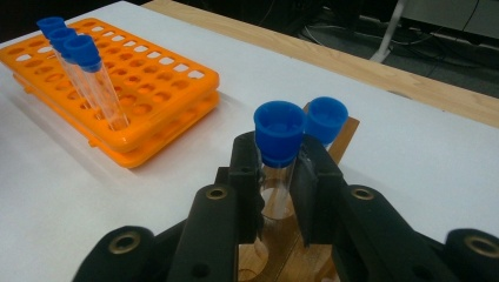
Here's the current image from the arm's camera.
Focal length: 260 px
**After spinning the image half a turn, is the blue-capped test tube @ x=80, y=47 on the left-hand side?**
no

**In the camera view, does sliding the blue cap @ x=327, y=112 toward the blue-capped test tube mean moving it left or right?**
left

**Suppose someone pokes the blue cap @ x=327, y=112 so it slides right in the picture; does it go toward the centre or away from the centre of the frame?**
away from the centre

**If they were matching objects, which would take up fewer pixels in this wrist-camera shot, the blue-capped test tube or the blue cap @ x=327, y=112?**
the blue-capped test tube

